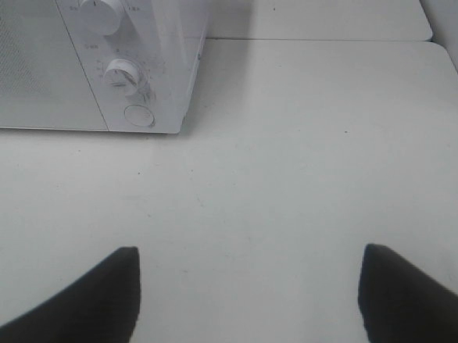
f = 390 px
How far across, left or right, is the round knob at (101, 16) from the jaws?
left 13.0 cm

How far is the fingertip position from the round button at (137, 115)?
39.7 cm

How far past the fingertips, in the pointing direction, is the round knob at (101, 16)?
29.0 cm

